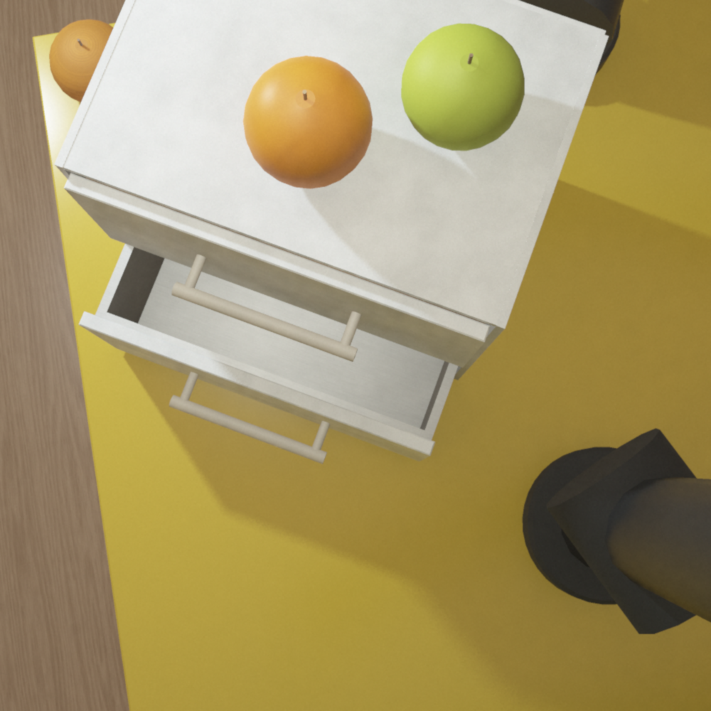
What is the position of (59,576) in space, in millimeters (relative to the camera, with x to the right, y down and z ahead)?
(-473, 352, 1529)

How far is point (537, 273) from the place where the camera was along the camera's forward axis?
942 millimetres

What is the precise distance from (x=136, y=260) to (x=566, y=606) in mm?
507

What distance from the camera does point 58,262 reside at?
1604 millimetres

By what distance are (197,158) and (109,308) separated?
0.709ft

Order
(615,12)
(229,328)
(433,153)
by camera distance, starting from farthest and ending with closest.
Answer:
(229,328) > (615,12) > (433,153)

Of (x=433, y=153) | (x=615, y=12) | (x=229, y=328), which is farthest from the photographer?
(x=229, y=328)

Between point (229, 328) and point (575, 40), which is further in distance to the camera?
point (229, 328)

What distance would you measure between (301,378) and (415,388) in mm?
110

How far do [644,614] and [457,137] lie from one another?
379 millimetres

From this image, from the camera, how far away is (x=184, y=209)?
65.3 centimetres

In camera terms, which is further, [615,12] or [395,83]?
[615,12]

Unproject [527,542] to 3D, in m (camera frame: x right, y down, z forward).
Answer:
(0.159, 0.172, 0.884)

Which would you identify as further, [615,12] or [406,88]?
[615,12]

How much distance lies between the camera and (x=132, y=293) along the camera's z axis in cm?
87.3

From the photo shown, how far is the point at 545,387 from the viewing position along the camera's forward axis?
3.036 feet

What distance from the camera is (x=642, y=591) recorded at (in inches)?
27.89

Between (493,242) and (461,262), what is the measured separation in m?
0.026

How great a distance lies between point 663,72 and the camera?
973 mm

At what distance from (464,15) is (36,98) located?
1172 millimetres

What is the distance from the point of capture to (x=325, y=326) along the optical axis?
92.4 centimetres

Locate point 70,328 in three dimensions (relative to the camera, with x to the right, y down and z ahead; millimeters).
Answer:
(-473, -44, 1587)

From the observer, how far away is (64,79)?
90.8 centimetres
